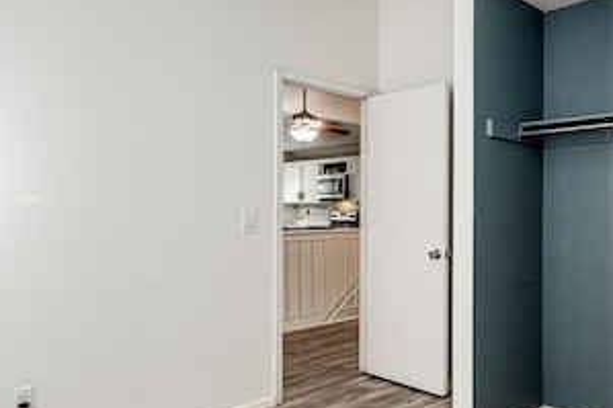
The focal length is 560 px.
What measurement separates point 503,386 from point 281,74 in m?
2.32

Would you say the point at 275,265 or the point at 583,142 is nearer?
the point at 583,142

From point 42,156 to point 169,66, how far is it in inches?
30.9

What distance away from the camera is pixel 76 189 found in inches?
123

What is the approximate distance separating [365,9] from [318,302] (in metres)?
3.17

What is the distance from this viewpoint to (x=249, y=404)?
3.57 meters

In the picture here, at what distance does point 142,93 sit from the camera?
3284mm

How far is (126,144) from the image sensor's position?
325 centimetres

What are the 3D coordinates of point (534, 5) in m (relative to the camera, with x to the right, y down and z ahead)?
(1.29, -1.13, 2.93)

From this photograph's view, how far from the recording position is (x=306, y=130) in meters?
7.15

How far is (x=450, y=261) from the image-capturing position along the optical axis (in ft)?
11.4

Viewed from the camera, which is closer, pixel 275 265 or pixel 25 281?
pixel 25 281

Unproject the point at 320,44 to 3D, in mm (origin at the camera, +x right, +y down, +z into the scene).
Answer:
(136, -1079, 3840)

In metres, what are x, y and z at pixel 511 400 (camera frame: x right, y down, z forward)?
(1.11, 1.07, 2.84)

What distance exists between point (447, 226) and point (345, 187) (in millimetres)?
4949

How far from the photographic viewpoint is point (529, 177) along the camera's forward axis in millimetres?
2934

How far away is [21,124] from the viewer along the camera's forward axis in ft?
9.89

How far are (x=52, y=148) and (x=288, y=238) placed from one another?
293 centimetres

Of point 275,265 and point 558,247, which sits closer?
point 558,247

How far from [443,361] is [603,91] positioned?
1.94 m

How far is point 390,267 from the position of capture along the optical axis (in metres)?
3.89
